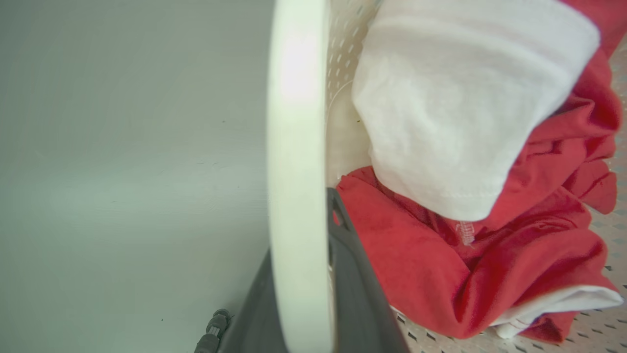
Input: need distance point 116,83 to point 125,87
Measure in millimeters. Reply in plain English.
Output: The direct distance between point 116,83 and point 125,87 works out to 13 millimetres.
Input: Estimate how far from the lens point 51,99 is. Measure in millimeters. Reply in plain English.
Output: Point 51,99 sits 308 millimetres from the camera.
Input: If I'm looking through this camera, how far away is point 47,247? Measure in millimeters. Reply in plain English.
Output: The image puts point 47,247 at a depth of 305 millimetres.
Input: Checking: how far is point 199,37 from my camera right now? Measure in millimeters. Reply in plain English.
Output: The depth at point 199,37 is 325 millimetres.
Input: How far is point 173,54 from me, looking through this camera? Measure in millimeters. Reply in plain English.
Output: Point 173,54 has a depth from the camera of 325 millimetres.
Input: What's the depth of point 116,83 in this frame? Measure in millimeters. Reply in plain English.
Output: Measured from the camera, point 116,83 is 319 millimetres away.
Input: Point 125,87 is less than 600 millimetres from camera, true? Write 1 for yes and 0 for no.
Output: 1
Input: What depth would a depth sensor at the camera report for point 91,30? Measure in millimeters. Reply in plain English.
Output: The depth at point 91,30 is 317 millimetres.
